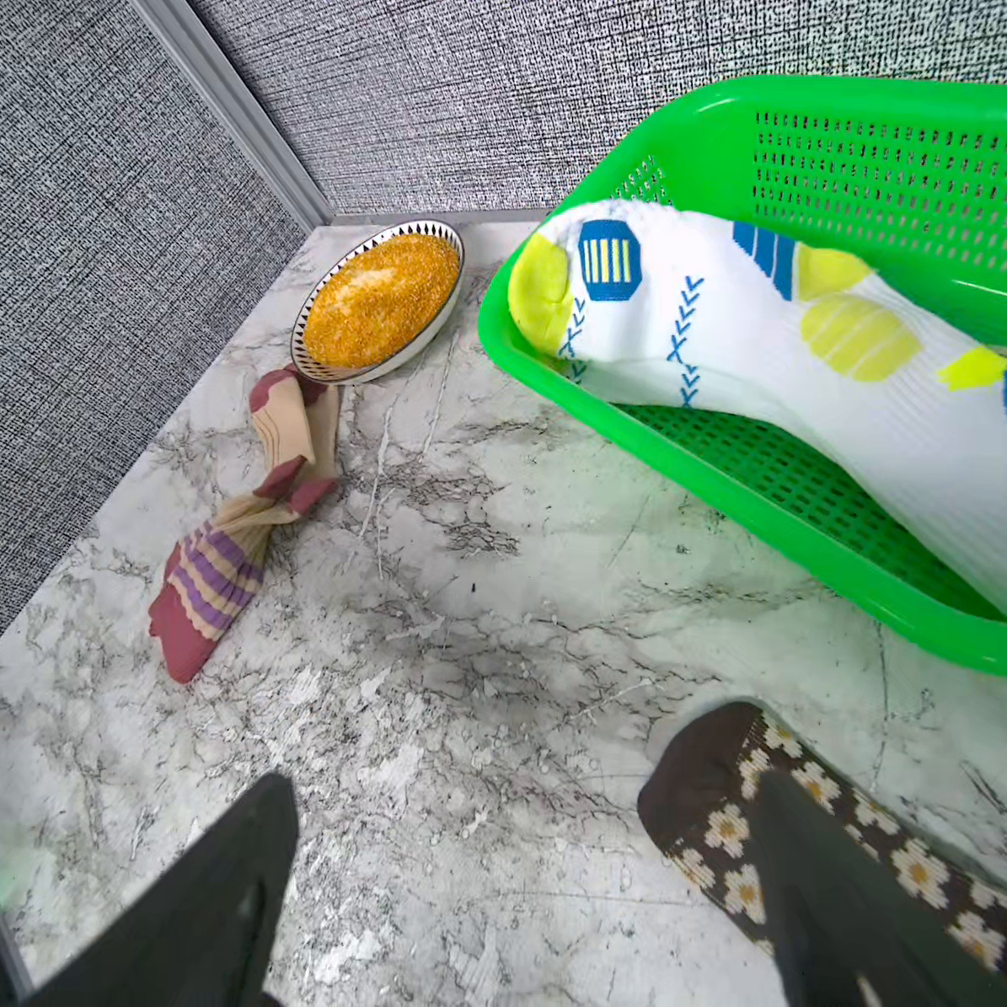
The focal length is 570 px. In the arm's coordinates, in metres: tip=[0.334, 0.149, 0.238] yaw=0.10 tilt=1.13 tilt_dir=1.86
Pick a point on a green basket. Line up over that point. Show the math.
Green basket: pixel (961, 196)
Where the gripper would land: (708, 888)
Offset right in the picture ≈ 0.205 m
Offset up in the picture ≈ 0.298 m
Picture right, in the arm's axes = (cos(yaw), sin(yaw)) = (cos(0.10), sin(0.10)) = (0.995, 0.100)
Picture up, in the arm's axes = (-sin(yaw), cos(yaw)) = (-0.100, 0.995)
Move = offset right × picture right + offset up × picture up = 0.205 × (0.995, 0.100) + 0.298 × (-0.100, 0.995) = (0.174, 0.317) m
New position = tip + move = (0.334, 0.149) + (0.174, 0.317) = (0.508, 0.466) m
Length of the move = √(0.174² + 0.317²) = 0.362 m
Lined up already (within 0.02 m)? 0.362 ≥ 0.02, so no
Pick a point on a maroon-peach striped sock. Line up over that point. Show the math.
Maroon-peach striped sock: pixel (227, 555)
Where the gripper would land: (708, 888)
Offset right in the picture ≈ -0.340 m
Offset up in the picture ≈ 0.216 m
Picture right, in the arm's axes = (cos(yaw), sin(yaw)) = (cos(0.10), sin(0.10)) = (0.995, 0.100)
Picture up, in the arm's axes = (-sin(yaw), cos(yaw)) = (-0.100, 0.995)
Move = offset right × picture right + offset up × picture up = -0.340 × (0.995, 0.100) + 0.216 × (-0.100, 0.995) = (-0.360, 0.181) m
New position = tip + move = (0.334, 0.149) + (-0.360, 0.181) = (-0.026, 0.330) m
Length of the move = √((-0.360)² + 0.181²) = 0.403 m
Lined up already (within 0.02 m)? 0.403 ≥ 0.02, so no
